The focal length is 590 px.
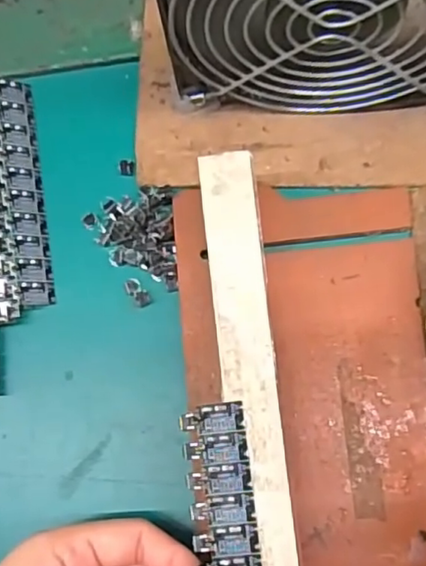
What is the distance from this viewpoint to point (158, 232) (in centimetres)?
26.8

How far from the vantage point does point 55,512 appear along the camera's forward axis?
0.248 metres

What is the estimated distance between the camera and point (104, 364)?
0.861 feet

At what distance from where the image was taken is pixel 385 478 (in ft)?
0.778

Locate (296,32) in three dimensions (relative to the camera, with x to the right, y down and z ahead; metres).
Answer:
(0.029, -0.087, 0.225)

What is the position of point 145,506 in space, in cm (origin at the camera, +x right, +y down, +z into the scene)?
(-3.0, 9.9, 24.9)

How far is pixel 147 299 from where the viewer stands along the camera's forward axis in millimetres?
265

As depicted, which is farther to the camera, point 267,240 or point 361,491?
point 267,240

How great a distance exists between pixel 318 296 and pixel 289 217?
37 millimetres

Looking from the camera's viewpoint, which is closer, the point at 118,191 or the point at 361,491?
the point at 361,491

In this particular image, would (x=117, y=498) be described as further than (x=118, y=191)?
No

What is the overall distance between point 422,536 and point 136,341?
143 mm

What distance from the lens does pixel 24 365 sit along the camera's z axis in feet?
0.863

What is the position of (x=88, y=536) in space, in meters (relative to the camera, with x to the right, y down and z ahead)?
(-0.047, 0.097, 0.211)

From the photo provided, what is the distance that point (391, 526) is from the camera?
0.233 m

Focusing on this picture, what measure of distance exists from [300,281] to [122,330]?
8.1 centimetres

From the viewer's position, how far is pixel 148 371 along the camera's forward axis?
0.853 feet

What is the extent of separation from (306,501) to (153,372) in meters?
0.085

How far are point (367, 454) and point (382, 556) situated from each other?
0.041 metres

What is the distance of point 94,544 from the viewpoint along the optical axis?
0.210 m

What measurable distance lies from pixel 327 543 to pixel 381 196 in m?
0.149
